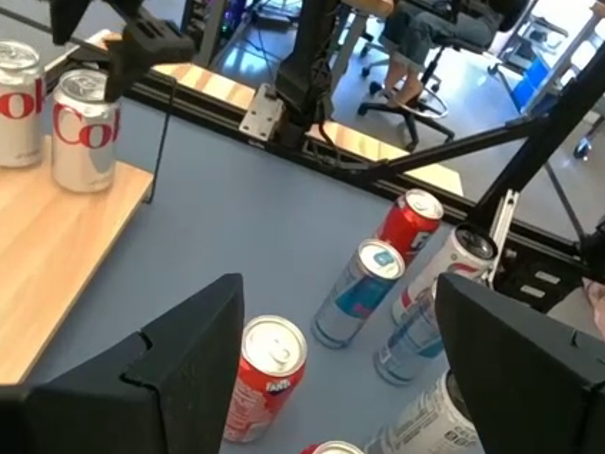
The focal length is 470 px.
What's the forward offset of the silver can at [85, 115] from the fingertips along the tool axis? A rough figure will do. 0.38 m
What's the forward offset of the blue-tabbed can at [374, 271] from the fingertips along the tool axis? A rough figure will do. 0.33 m
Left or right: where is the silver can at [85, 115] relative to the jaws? Left
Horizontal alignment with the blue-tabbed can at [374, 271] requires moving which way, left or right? Right
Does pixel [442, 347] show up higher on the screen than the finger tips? No
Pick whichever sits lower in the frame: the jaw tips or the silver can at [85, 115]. The jaw tips
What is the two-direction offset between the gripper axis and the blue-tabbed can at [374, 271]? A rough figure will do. Right 0.07 m and down 0.16 m
